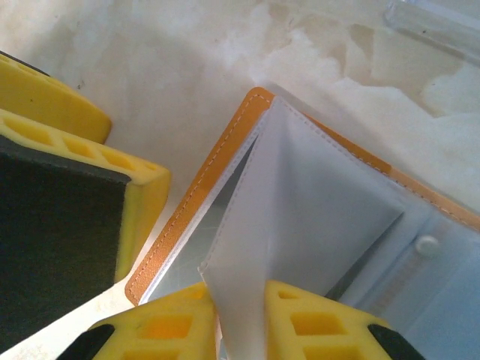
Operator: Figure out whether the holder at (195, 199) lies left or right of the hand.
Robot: Left.
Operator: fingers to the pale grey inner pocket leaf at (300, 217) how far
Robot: 31 millimetres.
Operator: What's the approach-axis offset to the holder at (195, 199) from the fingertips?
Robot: 38 millimetres.
